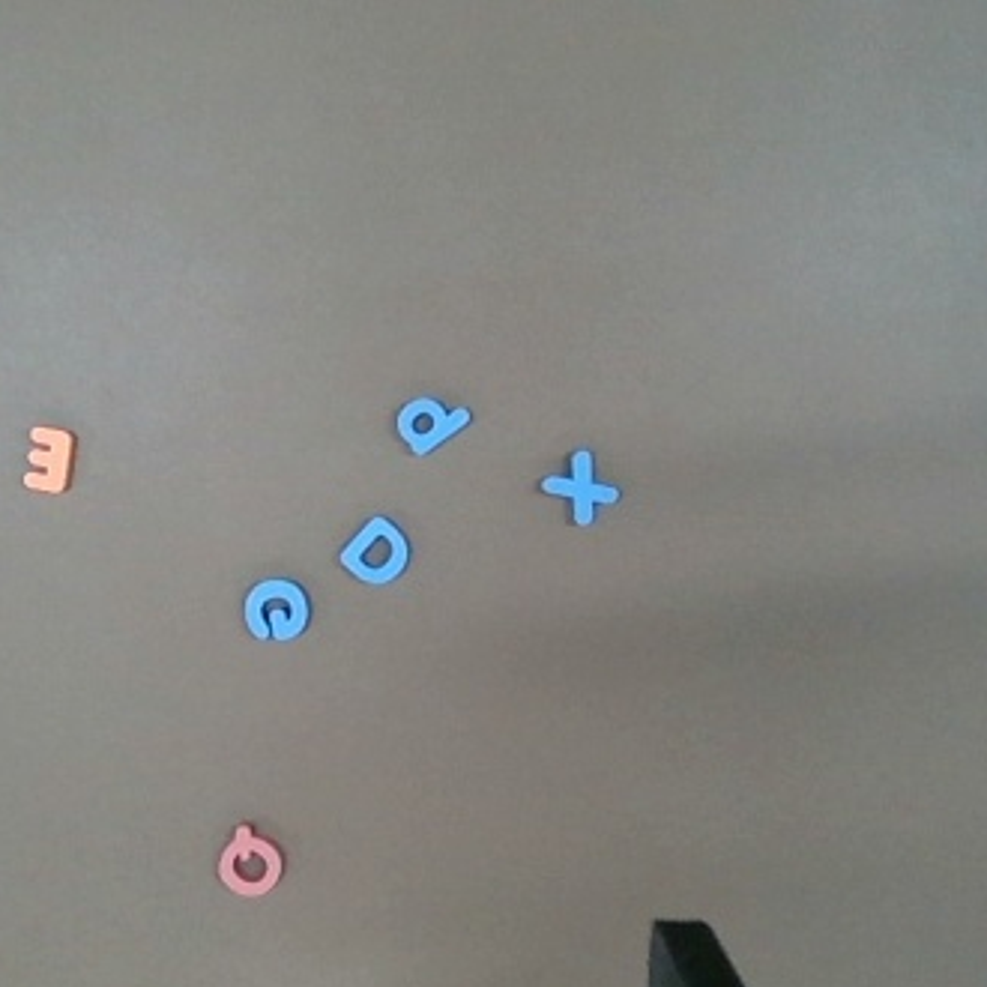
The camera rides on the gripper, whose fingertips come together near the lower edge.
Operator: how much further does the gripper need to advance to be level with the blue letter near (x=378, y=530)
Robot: 17.2 in
